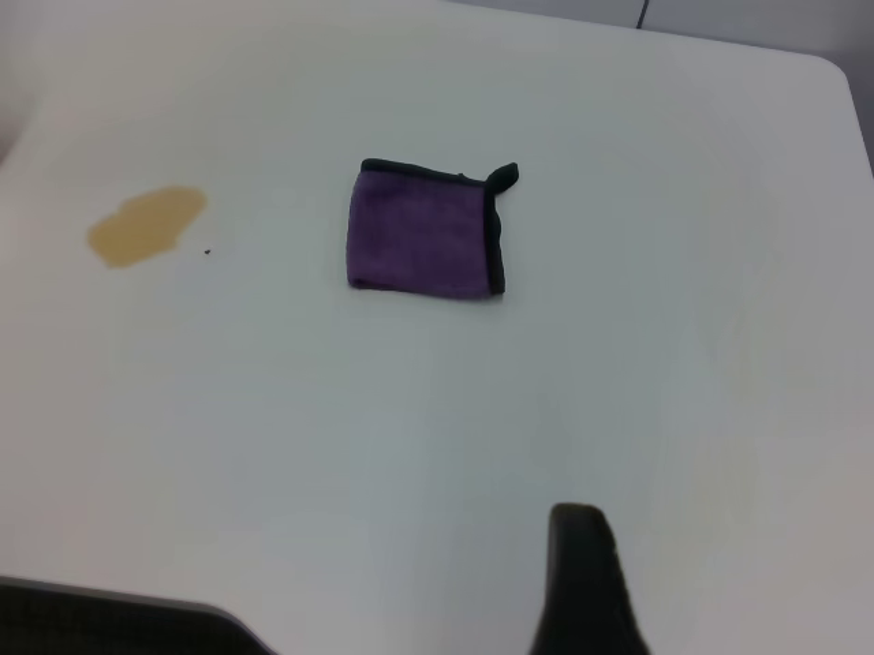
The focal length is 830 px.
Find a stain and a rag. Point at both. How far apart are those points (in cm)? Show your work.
Stain: pixel (144, 225), depth ≈ 60.4 cm
Rag: pixel (421, 247), depth ≈ 59.8 cm
Difference in the image plane ≈ 20.1 cm
Depth difference = 60.4 − 59.8 = 0.6 cm
Straight-line distance = √(difference in the image plane² + depth difference²) = √(20.1² + 0.6²) = 20.1 cm
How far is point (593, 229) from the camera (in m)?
0.64
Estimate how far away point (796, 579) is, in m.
0.49
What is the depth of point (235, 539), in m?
0.48
